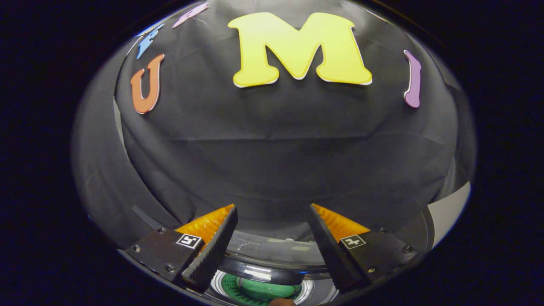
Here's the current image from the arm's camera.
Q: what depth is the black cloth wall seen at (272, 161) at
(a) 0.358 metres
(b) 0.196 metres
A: (a)
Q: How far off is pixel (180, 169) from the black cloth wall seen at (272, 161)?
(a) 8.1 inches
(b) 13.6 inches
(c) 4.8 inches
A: (b)
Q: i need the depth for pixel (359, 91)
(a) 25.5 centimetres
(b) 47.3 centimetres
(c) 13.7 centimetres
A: (a)
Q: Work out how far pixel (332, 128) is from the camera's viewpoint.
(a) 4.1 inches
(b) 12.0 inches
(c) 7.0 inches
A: (b)
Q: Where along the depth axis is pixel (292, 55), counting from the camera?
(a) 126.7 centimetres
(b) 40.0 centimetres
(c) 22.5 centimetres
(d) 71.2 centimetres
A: (c)
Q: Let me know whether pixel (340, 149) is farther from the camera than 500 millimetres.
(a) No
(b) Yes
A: (a)
